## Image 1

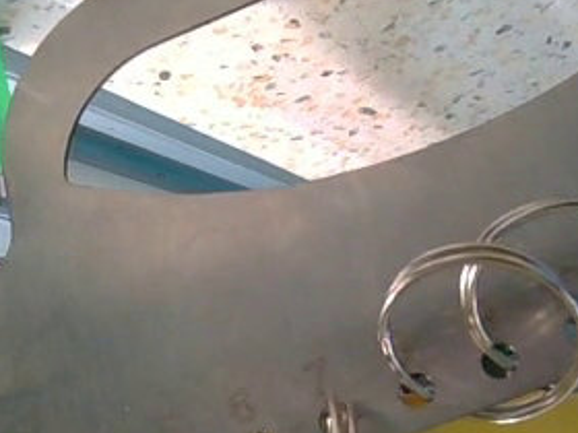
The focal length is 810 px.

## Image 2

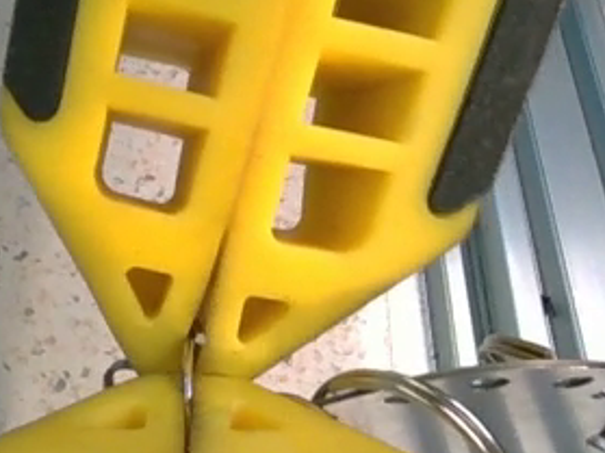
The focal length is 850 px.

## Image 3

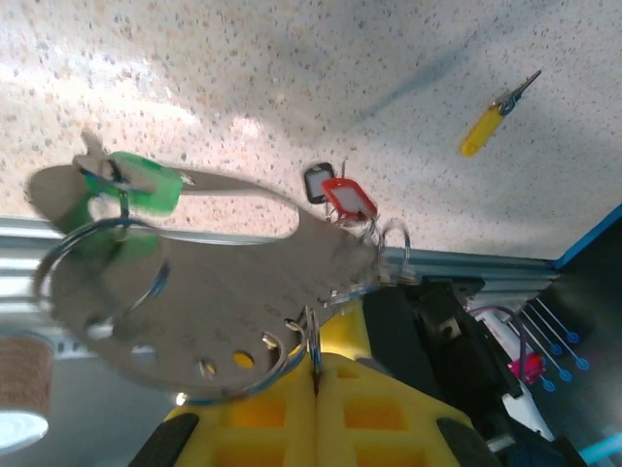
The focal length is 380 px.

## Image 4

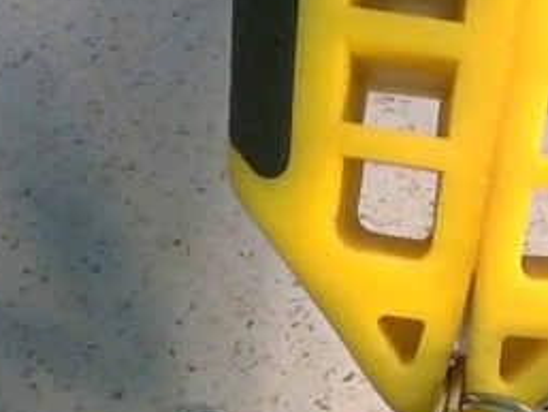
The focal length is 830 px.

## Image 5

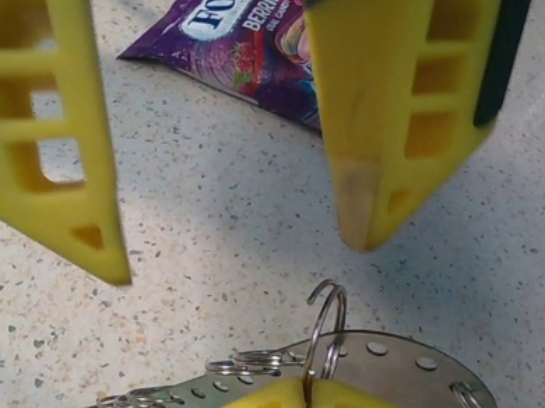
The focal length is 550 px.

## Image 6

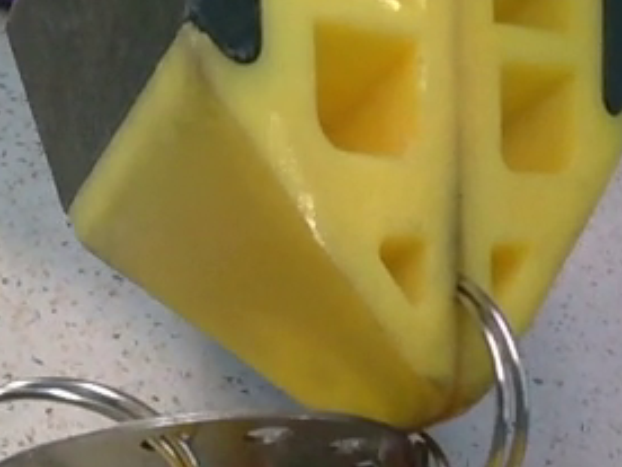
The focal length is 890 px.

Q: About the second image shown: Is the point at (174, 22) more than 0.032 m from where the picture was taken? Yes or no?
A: yes
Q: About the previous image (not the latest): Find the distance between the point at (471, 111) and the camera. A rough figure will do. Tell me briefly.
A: Its depth is about 0.11 m.
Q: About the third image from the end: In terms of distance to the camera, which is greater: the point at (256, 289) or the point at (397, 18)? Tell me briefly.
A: Probably the point at (256, 289).
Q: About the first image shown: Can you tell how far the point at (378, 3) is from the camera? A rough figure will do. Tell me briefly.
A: Close to 0.16 m.
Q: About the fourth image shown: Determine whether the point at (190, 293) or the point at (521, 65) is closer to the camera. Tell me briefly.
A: The point at (521, 65).
